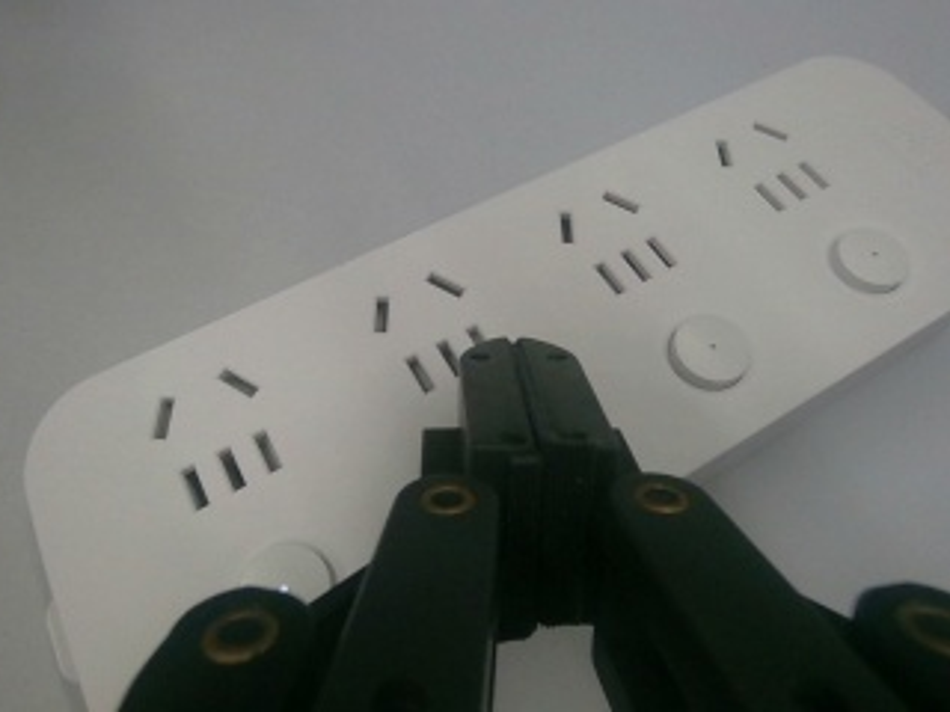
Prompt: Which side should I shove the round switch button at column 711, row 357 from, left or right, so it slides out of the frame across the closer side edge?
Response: left

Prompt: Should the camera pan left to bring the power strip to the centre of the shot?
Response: no

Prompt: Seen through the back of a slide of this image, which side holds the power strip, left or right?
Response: left

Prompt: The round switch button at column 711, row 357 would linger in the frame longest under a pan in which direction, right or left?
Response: right

